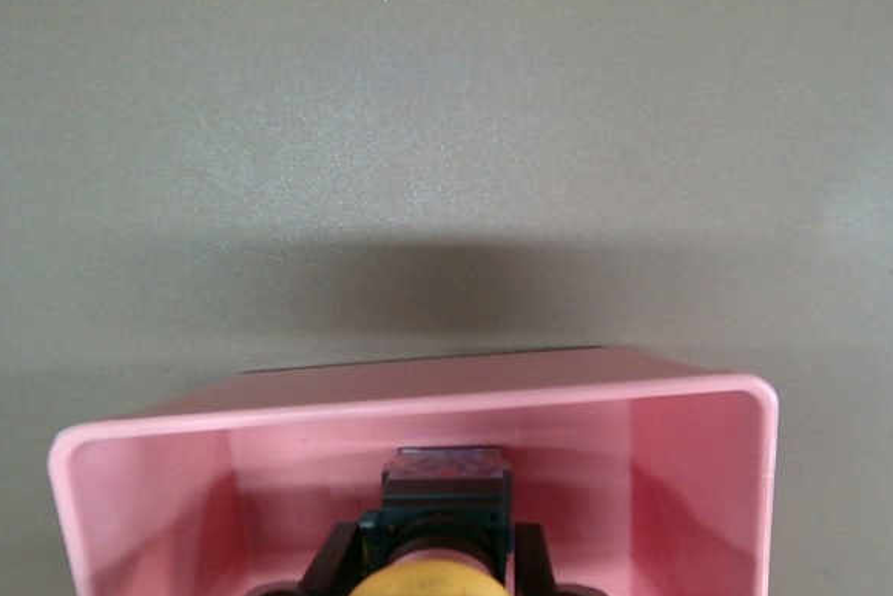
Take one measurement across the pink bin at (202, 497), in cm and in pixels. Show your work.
True span ≈ 14.1 cm
Opposite edges: (53, 480), (770, 506)
Span in pixels = sqrt((770 - 53)^2 + (506 - 480)^2) = 717 px
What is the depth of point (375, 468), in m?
0.184
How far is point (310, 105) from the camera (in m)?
0.168
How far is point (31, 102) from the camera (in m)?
0.161
